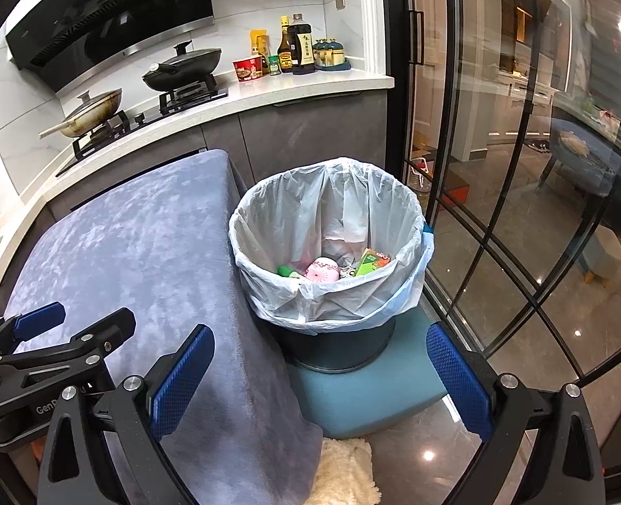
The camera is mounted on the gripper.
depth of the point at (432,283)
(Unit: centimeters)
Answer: ~101.3 centimeters.
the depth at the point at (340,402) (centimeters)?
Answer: ~40.4 centimeters.
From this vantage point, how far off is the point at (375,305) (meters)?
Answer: ~0.259 meters.
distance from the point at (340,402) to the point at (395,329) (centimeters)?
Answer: ~17.8 centimeters.
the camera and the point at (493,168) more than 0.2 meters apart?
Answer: Yes.
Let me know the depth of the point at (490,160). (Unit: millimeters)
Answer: ~543 millimeters.
